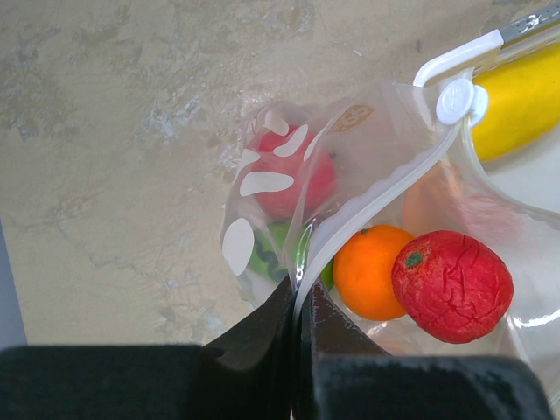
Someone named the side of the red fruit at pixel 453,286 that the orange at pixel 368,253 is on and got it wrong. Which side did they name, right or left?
right

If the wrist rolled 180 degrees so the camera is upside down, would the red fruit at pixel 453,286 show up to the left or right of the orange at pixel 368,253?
left

